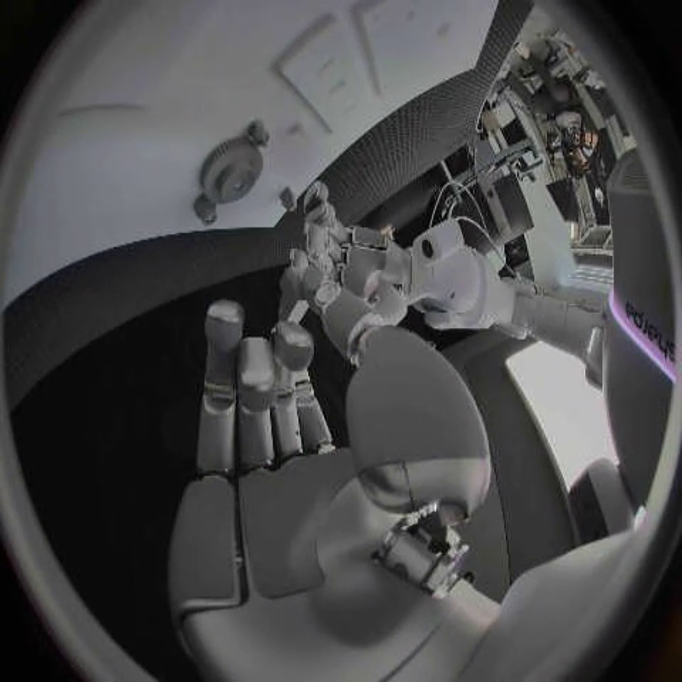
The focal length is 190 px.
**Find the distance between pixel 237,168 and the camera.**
12.6 centimeters

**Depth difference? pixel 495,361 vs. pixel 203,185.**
196.2 centimeters

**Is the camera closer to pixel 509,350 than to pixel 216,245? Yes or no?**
no

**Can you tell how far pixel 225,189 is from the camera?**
13.3 centimeters

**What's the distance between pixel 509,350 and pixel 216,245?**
312.3 centimeters

